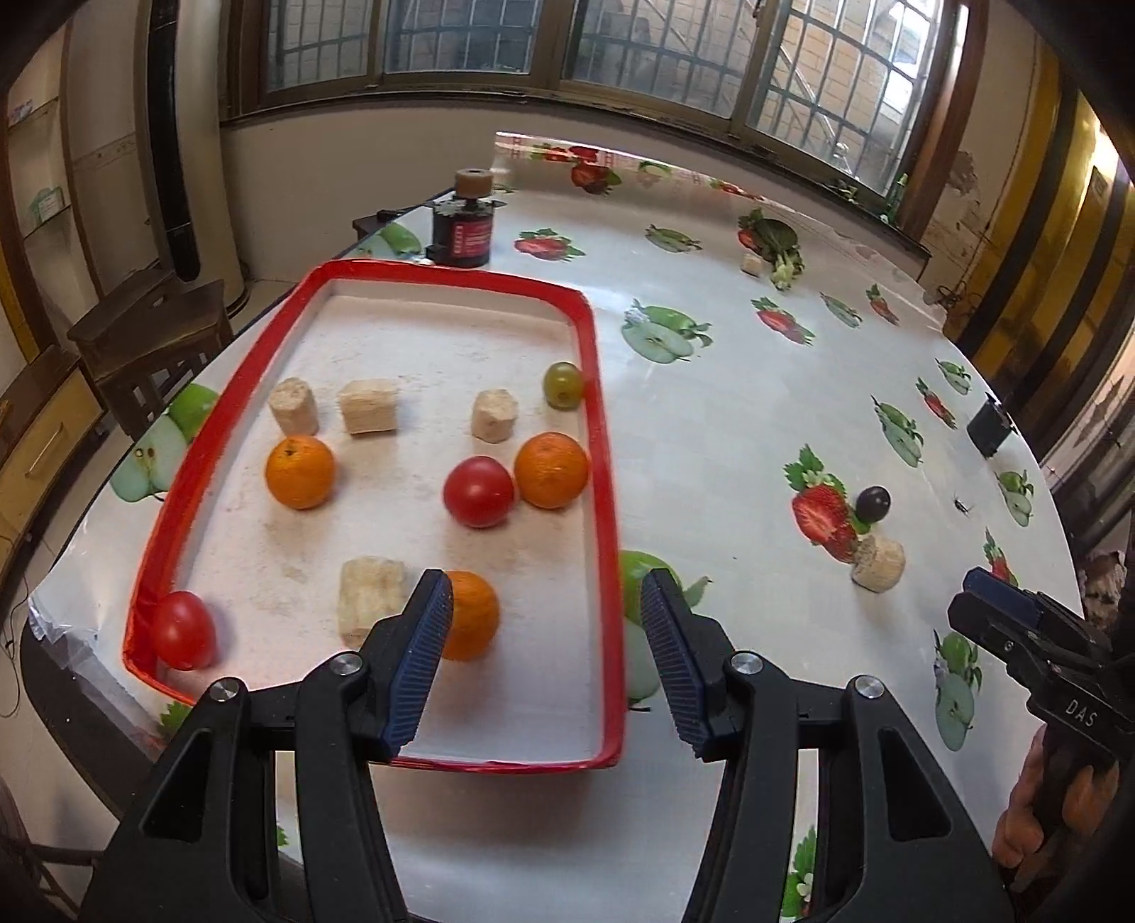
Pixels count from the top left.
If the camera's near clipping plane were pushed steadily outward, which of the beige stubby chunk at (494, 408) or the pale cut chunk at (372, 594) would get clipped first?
the pale cut chunk
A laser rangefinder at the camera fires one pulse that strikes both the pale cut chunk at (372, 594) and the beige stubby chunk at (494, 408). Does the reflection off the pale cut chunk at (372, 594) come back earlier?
yes
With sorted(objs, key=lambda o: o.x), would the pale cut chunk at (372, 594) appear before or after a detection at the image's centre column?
before
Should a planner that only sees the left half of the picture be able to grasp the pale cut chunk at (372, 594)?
yes
